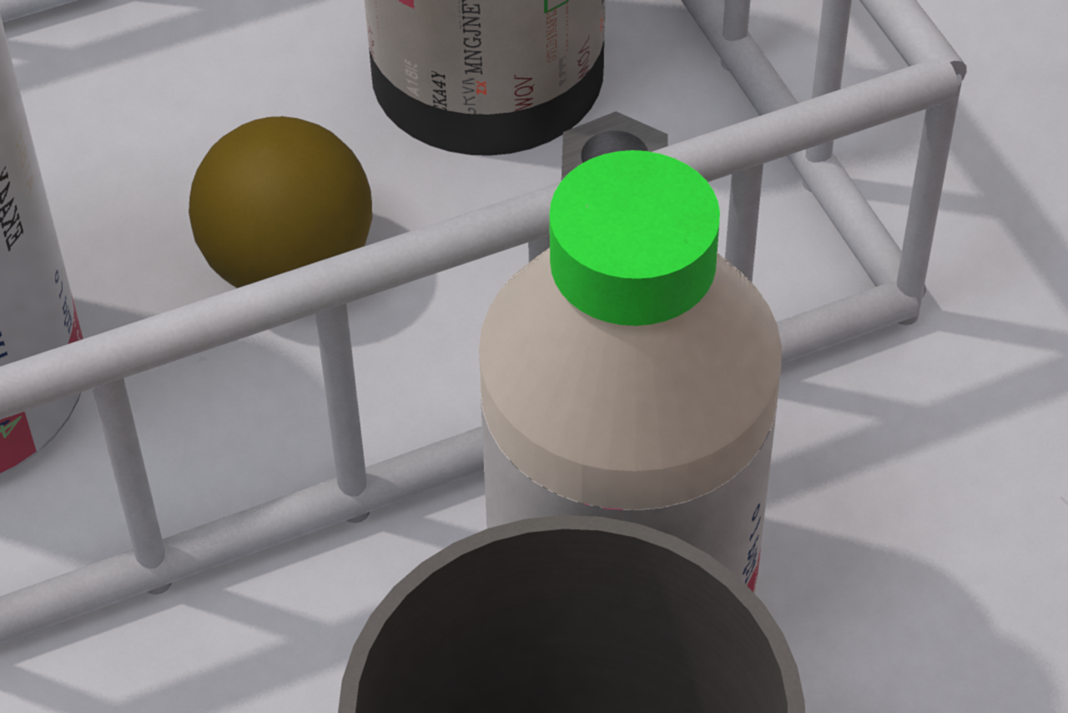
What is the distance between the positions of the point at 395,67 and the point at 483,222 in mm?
124

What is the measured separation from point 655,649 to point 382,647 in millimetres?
61

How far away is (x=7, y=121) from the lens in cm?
47.8

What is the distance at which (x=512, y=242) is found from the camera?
1.568 feet

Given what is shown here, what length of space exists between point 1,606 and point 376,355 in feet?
0.353

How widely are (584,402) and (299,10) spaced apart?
0.774 feet

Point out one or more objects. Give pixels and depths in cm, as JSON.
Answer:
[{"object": "bottle", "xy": [633, 366], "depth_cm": 42.7}]

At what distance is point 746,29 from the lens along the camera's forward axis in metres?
0.607

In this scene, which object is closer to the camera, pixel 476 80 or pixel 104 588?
pixel 104 588

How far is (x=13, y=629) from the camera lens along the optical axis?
0.506 m

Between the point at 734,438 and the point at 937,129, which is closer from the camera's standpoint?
the point at 734,438

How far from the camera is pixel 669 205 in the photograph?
0.422 meters

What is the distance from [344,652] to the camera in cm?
51.1

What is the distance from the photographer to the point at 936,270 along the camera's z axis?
57.5 cm

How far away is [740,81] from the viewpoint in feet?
1.985

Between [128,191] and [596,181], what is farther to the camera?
[128,191]

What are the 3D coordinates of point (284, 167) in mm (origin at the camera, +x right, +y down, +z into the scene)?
(-56, -43, 541)

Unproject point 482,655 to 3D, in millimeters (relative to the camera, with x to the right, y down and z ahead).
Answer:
(-10, 57, 460)
